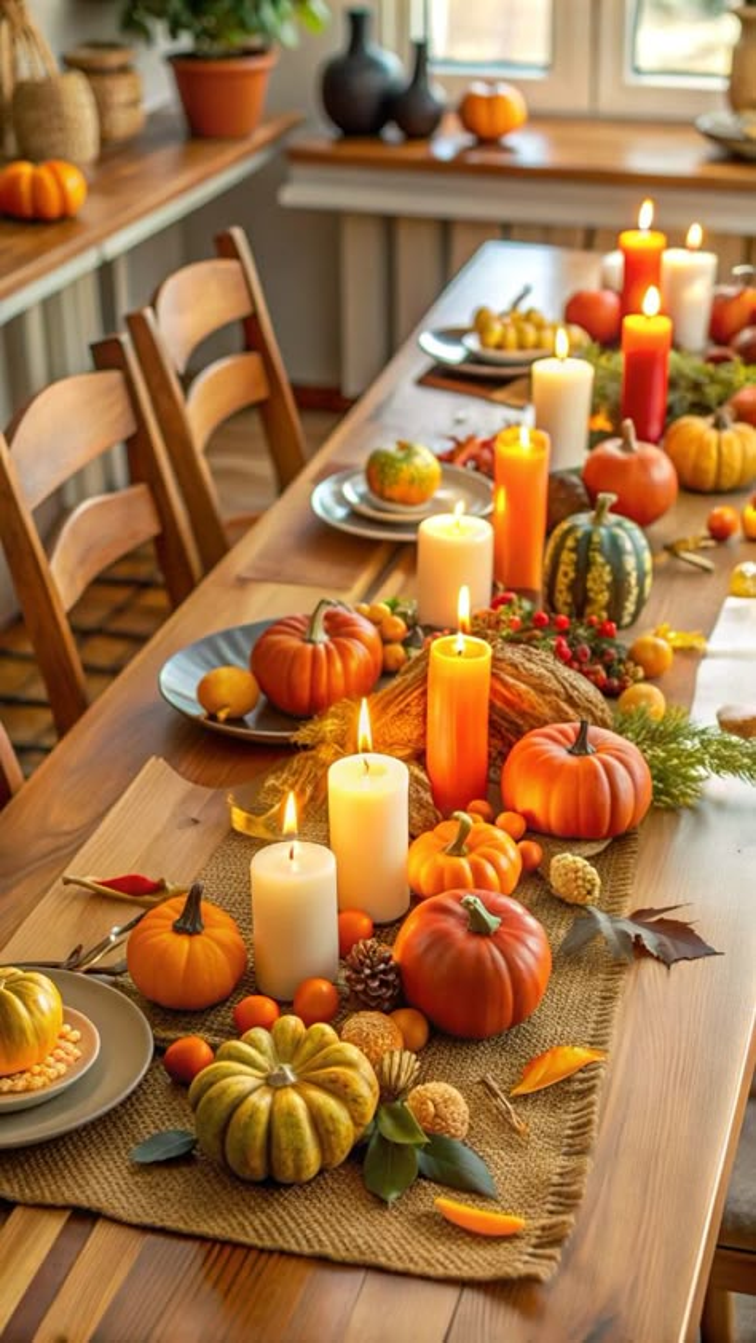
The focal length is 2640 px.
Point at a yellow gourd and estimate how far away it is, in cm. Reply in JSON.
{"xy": [283, 1101], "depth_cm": 204.7}
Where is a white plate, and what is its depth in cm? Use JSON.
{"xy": [394, 525], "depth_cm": 311.8}
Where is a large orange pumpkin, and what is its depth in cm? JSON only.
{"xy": [472, 962], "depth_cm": 218.0}
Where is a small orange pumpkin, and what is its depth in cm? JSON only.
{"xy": [576, 780], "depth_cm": 243.3}
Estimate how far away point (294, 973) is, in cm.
224.6
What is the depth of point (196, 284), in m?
3.701
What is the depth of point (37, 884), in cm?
243.2
